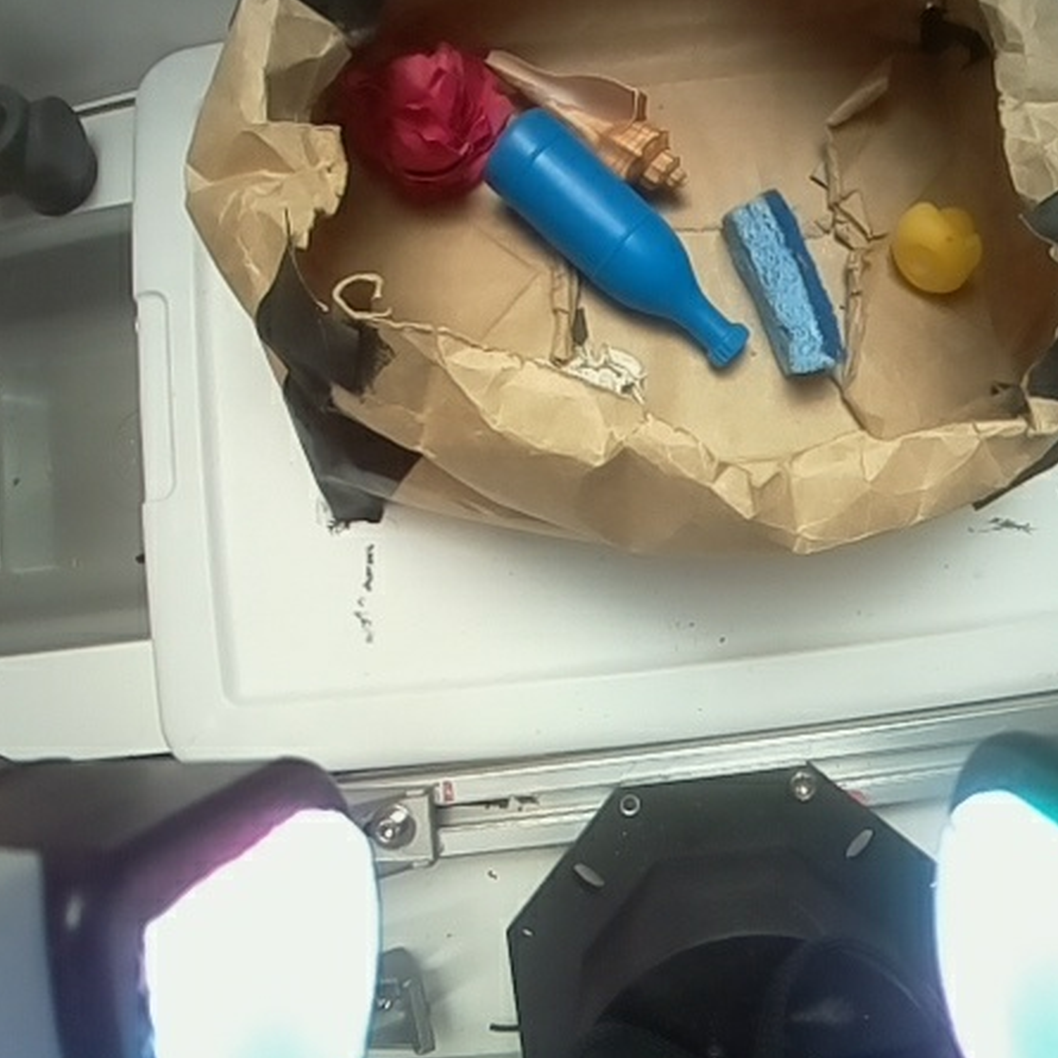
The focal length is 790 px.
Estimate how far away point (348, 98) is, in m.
0.259
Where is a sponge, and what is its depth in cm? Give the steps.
Pixel: (783, 286)
Opposite edges: (748, 204), (820, 372)
Size in the image = √((820 - 748)² + (372 - 204)²) = 183 px
True size ≈ 6.7 cm
Distance from the camera = focal length × true size / size in the image = 790 × 6.7 / 183 = 28.9 cm
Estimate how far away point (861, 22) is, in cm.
28.8
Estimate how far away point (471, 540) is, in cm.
28.5
